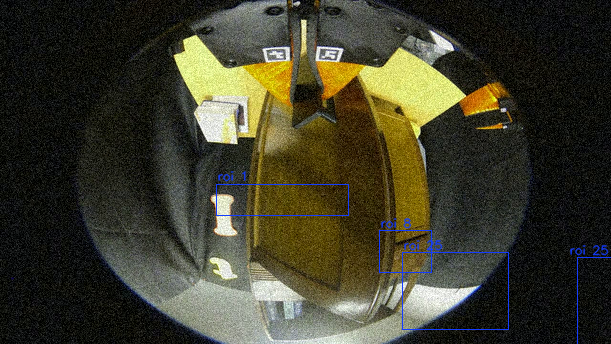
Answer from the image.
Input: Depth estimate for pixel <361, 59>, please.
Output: 5.1 cm, roughly.
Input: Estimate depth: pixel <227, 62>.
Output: 5.1 cm, roughly.
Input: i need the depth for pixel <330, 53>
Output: Maybe 5.0 cm.
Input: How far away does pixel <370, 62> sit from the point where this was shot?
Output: About 5.2 cm.
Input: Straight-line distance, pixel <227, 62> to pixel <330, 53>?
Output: They're about 5.0 cm apart.
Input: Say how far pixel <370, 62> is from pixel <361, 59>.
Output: Straight line: 0.5 cm.
